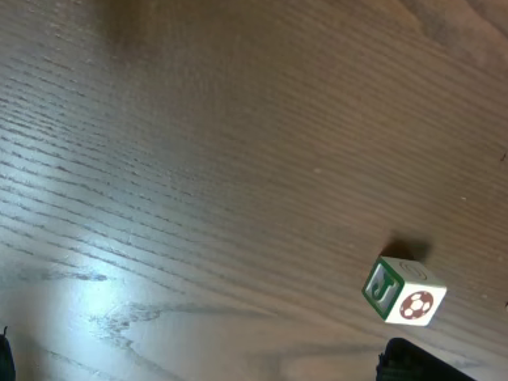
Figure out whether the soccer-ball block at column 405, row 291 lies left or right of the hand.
right
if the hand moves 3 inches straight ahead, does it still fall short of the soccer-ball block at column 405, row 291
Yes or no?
yes
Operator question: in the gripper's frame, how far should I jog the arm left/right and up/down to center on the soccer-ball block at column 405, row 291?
right: 4.7 inches, down: 3.0 inches
